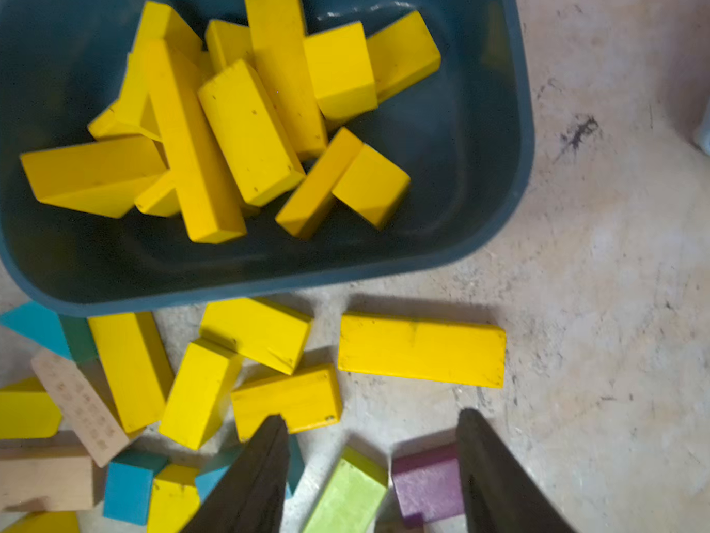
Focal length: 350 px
Question: Note to self: check how much farther the spot at column 405, row 23 is from the camera than the spot at column 10, row 246. Use cm. Format: JSON
Answer: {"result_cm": 2.6}

Question: Estimate how far the spot at column 66, row 145 lies from the spot at column 690, row 194 in the physical scene. Use cm. Format: JSON
Answer: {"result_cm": 35.4}

Question: How far is the spot at column 46, row 207 to the spot at column 10, row 246 in cm? Format: JSON
Answer: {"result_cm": 2.6}

Question: What depth does the camera see the spot at column 66, row 145 at in cm? Format: JSON
Answer: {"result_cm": 19.7}

